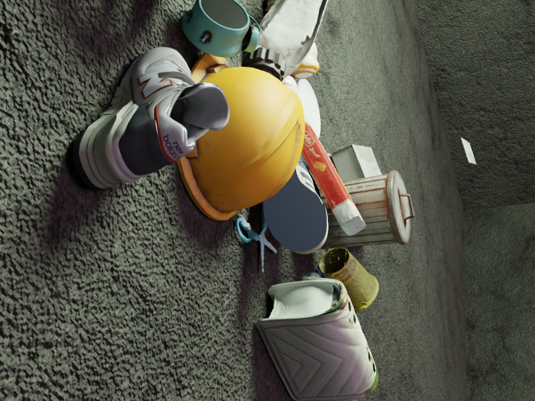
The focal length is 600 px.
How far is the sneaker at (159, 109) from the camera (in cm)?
64.9
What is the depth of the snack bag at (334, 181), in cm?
98.8
